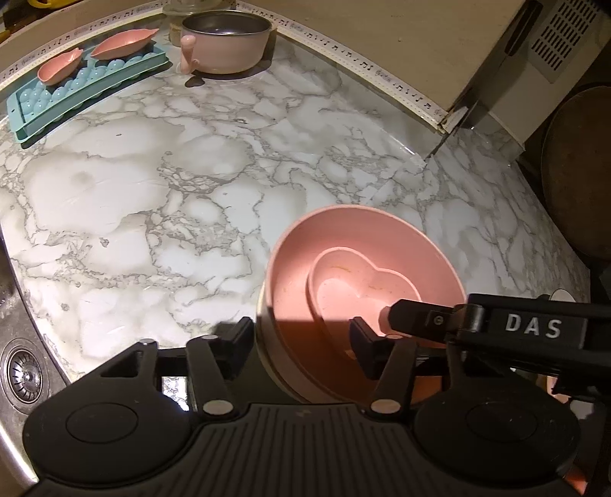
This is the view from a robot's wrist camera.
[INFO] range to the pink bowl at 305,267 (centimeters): 16.0
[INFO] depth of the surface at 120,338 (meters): 0.171
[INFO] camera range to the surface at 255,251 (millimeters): 230
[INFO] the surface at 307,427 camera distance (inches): 2.1
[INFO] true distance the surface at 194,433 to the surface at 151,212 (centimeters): 21.3
